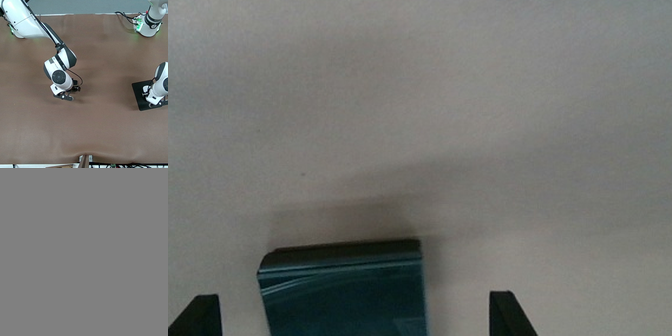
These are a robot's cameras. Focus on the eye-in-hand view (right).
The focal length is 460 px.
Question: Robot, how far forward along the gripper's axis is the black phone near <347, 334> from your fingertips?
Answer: About 1.3 inches.

